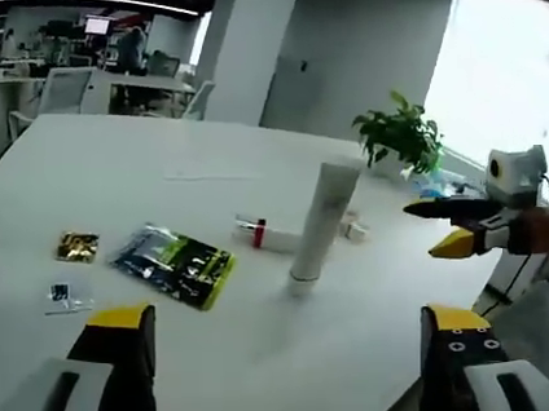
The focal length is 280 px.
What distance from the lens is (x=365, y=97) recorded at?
272.2 cm

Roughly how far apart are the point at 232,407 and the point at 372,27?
3.39 metres

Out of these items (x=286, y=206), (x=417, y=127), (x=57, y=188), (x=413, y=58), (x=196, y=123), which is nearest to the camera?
(x=57, y=188)

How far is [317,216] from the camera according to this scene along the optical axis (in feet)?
1.01

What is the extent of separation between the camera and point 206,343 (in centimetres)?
26.3

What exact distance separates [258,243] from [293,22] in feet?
13.57

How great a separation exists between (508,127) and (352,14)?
2.25 metres

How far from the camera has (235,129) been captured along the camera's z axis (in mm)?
1173

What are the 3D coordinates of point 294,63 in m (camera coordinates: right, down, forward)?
(0.263, -1.979, 3.473)

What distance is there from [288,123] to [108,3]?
5109 mm

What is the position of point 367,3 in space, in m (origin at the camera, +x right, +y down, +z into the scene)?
(1.085, -2.418, 2.489)

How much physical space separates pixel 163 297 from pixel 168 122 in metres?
0.89

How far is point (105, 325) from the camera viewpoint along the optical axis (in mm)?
81

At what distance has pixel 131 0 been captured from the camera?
13.221 feet

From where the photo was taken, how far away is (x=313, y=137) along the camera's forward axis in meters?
1.46

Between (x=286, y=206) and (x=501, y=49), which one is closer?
(x=286, y=206)

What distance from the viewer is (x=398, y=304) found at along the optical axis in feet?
1.27

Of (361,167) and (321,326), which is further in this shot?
(361,167)

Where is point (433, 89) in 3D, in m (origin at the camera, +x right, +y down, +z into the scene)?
(1.521, -1.099, 2.147)

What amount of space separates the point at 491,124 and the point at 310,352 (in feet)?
8.24

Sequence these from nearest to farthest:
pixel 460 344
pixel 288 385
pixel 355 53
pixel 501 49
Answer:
pixel 460 344, pixel 288 385, pixel 501 49, pixel 355 53

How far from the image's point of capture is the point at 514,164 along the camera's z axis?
0.22m

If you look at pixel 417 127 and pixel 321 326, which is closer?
pixel 321 326
